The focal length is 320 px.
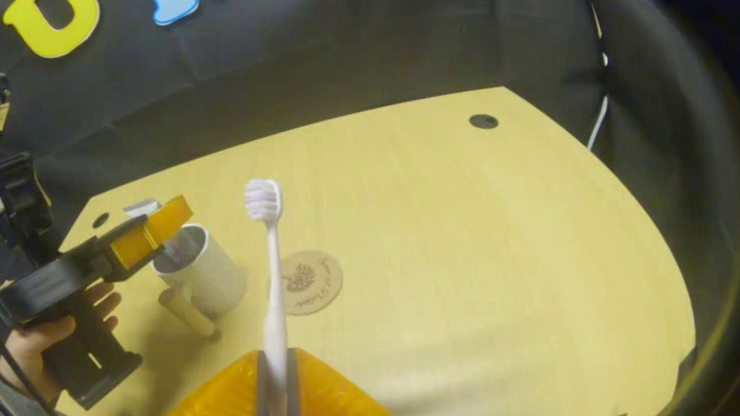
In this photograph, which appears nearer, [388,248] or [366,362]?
[366,362]

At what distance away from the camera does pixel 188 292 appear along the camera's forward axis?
28.3cm

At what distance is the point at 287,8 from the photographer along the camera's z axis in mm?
480

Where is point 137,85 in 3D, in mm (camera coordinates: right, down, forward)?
(-496, -336, 522)

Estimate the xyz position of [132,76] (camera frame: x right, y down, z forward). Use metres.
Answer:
(-0.499, -0.357, 0.503)

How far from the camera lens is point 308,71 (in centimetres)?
59.0

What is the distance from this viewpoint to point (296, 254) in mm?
407

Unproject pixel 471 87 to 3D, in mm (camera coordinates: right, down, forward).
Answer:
(252, -305, 653)

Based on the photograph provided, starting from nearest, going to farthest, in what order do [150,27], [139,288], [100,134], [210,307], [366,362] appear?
[366,362] < [210,307] < [139,288] < [150,27] < [100,134]

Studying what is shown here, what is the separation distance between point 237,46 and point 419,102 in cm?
40.8

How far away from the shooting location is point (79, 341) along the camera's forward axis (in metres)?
0.142

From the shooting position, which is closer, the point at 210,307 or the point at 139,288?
the point at 210,307

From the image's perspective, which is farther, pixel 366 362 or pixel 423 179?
pixel 423 179

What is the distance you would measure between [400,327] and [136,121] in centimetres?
75.6

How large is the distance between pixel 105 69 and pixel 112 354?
710 mm

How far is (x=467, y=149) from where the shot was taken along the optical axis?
0.520 meters

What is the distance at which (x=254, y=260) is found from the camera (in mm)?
410

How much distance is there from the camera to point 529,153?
48.3cm

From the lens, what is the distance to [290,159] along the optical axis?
1.967ft

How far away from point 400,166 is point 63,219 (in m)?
1.127

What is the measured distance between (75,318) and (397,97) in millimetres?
694

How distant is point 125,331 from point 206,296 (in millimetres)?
183

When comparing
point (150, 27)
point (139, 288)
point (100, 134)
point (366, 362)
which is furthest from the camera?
point (100, 134)
